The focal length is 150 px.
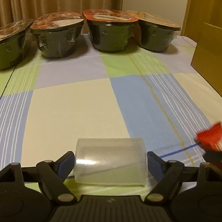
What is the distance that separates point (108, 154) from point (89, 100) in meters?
0.115

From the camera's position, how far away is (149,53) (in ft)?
1.235

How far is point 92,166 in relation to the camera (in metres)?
0.137

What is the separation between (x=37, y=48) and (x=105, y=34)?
20.5cm

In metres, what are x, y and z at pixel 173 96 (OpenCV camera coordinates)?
(0.112, -0.027, 0.258)

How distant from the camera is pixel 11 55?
0.279 m

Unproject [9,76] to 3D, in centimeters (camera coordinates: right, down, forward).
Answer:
(-22.5, -7.9, 28.0)

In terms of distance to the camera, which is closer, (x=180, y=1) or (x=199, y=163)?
(x=199, y=163)

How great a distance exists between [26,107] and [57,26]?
16.8cm

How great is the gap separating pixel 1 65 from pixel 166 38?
0.412 m

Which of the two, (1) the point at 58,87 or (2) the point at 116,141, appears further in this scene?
(1) the point at 58,87

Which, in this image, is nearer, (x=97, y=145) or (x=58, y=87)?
(x=97, y=145)

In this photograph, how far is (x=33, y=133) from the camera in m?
0.188

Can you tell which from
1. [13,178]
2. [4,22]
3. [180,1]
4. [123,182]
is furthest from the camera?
[4,22]

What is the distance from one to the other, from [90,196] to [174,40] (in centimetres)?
58.5

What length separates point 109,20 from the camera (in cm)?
29.0

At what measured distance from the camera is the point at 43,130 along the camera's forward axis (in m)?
0.193

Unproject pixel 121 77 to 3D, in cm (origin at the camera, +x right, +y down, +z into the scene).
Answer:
(2.0, -6.3, 28.6)

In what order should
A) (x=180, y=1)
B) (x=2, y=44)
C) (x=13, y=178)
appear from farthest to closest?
1. (x=180, y=1)
2. (x=2, y=44)
3. (x=13, y=178)

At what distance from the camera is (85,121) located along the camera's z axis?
0.207 m

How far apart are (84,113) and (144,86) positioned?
0.122 meters

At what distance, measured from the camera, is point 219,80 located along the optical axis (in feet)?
0.876

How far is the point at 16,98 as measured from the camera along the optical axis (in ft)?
0.762
